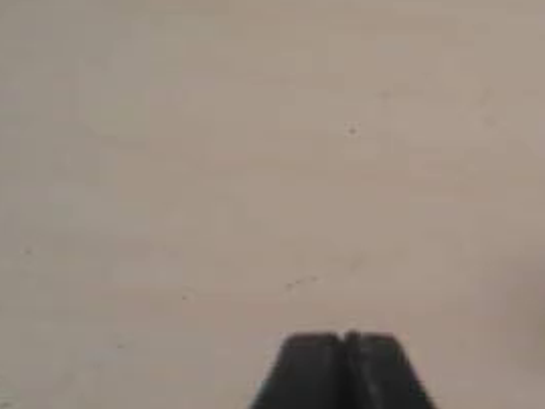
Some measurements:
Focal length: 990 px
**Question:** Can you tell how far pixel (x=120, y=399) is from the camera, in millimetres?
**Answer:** 337

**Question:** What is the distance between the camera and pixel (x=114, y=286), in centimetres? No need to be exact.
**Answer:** 38

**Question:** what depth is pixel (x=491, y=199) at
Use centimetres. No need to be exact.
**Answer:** 42

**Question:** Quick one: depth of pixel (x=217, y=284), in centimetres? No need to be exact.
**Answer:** 38

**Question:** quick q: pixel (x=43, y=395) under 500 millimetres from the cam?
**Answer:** yep

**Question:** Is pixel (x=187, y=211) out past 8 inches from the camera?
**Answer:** yep

